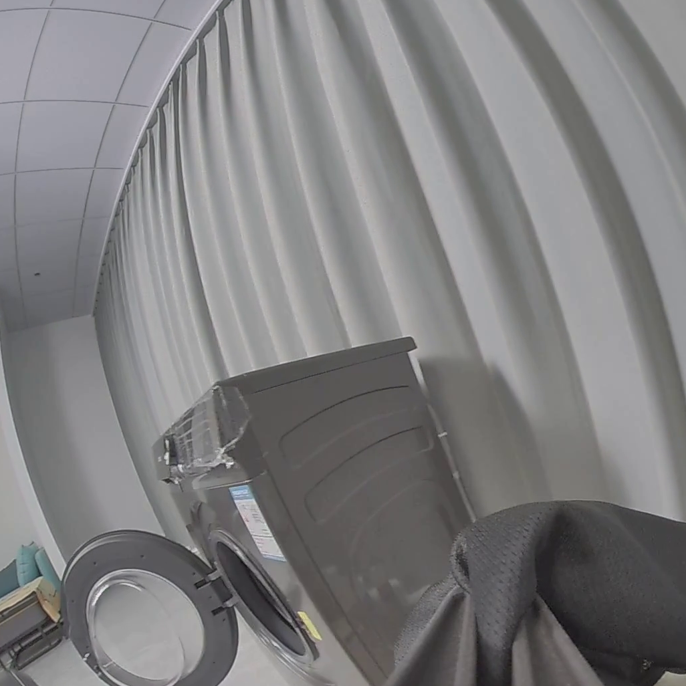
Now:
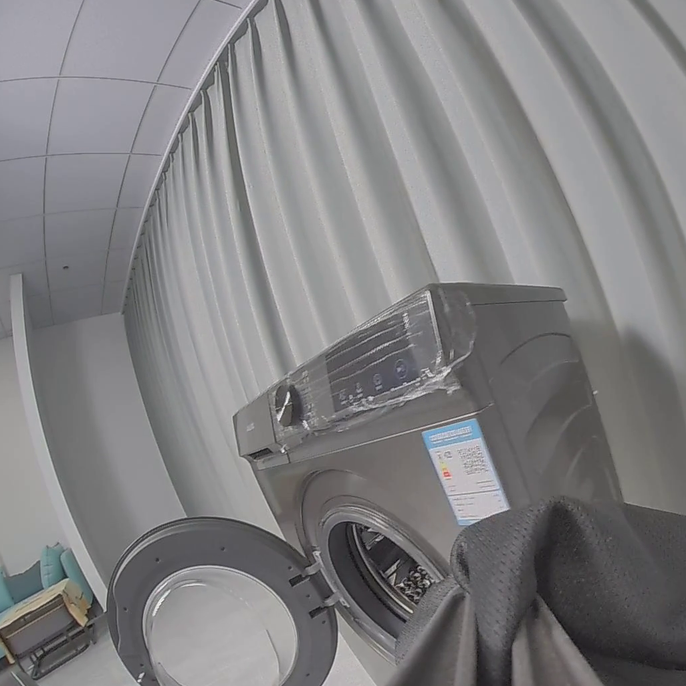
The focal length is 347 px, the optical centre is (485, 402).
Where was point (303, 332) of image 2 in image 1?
[235, 350]
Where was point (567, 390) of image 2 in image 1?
[385, 441]
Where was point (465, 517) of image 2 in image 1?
[264, 552]
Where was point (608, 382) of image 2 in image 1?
[475, 416]
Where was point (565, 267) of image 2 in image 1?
[431, 310]
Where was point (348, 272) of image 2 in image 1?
[265, 302]
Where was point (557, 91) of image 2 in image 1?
[428, 131]
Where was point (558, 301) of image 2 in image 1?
[399, 353]
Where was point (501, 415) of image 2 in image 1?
[274, 481]
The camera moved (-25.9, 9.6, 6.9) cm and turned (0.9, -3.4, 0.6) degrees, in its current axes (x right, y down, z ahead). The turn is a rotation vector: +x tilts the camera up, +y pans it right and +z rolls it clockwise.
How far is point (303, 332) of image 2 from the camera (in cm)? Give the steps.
Same point in image 1: (235, 350)
Lens distortion: too large to triangulate
Depth by eye ≈ 122.6 cm
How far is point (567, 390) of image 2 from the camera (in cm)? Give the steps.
Same point in image 1: (385, 441)
Lens distortion: small
Without the rotation = (385, 441) rotated by (-0.9, 3.4, -0.6) degrees = (407, 447)
Shift in x = 407 - 567 = -160 px
Pixels from centre = 407 - 485 = -78 px
Depth = (focal length * move right - pixels from centre * move ahead) / shift = (347 * (-25.9) - (-78) * 6.9) / (-160) = (-8987.3 - (-538.2)) / (-160) = -8449.1 / (-160) = 52.8 cm
